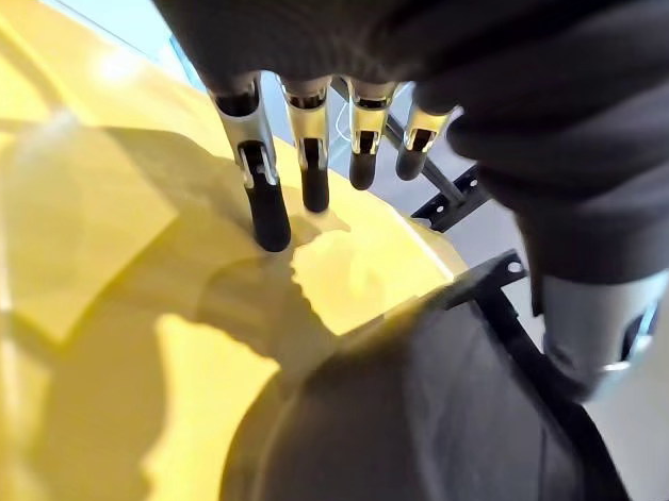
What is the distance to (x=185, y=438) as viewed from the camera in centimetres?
5.9

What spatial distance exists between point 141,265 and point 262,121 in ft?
0.192

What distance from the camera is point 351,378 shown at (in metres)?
0.073

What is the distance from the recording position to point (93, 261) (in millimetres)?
66

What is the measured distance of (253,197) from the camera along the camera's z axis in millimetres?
125

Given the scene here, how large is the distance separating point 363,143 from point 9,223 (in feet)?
0.372

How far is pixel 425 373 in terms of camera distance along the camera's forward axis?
2.83 inches

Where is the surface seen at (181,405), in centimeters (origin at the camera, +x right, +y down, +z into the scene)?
(-2.8, 2.9, 6.1)

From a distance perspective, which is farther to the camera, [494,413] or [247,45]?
[494,413]

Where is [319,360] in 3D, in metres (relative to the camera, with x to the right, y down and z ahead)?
(-0.004, 0.032, 0.095)

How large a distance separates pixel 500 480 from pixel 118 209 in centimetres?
9.6

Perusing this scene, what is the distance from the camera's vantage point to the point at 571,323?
2.40 inches

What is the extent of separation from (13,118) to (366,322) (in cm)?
11.9

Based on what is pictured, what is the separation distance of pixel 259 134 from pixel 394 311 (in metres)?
0.094

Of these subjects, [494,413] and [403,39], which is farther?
[494,413]

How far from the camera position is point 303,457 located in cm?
6.2

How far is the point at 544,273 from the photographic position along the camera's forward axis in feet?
0.189

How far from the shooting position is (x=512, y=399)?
0.083 metres

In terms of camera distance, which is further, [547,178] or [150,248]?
[150,248]

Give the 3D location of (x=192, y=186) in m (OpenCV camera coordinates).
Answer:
(-0.049, -0.022, 0.119)

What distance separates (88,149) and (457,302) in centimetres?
10.5
